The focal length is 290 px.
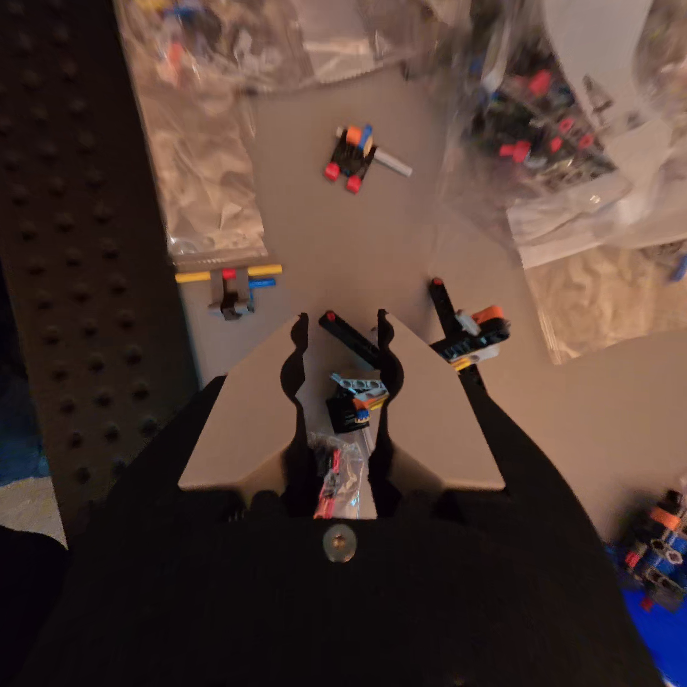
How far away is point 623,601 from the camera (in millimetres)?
46

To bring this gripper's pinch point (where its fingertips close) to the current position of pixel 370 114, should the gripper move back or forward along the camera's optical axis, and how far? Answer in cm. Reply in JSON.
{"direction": "forward", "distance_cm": 4.0}

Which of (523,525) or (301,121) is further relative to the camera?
(301,121)

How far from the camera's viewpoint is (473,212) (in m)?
0.193

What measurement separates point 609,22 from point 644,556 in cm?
27.8

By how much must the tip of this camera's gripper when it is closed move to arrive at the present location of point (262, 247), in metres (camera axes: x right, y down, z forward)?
(-0.055, -0.050, 0.041)

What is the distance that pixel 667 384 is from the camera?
0.194m

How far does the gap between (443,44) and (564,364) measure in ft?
0.737

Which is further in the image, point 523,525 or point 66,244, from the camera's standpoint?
point 66,244

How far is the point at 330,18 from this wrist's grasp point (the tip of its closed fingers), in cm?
19.9

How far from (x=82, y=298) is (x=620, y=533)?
0.380 metres

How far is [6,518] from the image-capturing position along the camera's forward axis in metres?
0.919

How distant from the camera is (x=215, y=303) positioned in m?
0.184

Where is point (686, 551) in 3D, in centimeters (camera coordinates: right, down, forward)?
(20.8, 12.7, 17.5)

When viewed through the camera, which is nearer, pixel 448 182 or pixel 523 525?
pixel 523 525

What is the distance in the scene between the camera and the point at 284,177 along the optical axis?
193mm

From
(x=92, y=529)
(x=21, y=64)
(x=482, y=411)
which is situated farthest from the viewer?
(x=21, y=64)

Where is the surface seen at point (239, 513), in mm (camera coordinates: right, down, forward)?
(-23, 38, 64)

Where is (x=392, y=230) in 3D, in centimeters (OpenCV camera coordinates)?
(3.3, -7.6, 19.4)

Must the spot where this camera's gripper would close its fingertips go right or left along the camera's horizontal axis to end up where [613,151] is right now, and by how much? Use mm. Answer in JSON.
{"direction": "right", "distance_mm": 143}

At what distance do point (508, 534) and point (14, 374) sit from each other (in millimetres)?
414

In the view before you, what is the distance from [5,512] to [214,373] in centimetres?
133.1

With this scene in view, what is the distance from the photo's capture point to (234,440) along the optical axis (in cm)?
7.1

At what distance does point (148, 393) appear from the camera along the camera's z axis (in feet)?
0.573

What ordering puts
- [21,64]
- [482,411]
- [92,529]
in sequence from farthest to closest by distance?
[21,64] → [482,411] → [92,529]

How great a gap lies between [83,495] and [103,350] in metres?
0.089

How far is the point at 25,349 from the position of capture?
17.6 centimetres
